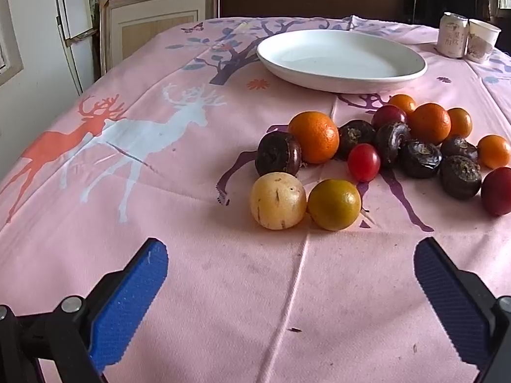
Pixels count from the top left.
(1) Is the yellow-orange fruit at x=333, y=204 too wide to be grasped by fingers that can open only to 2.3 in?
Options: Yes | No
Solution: No
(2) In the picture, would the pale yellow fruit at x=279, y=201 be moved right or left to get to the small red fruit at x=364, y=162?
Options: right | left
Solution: right
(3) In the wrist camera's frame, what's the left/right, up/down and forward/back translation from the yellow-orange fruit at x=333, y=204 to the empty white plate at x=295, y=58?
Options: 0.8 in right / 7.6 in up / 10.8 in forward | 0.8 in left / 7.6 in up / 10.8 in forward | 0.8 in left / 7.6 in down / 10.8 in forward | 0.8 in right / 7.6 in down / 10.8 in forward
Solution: 0.8 in left / 7.6 in up / 10.8 in forward
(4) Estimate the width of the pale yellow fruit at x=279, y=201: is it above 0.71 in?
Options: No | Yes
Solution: Yes
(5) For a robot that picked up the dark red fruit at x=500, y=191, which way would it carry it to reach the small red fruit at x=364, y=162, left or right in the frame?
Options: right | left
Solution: left
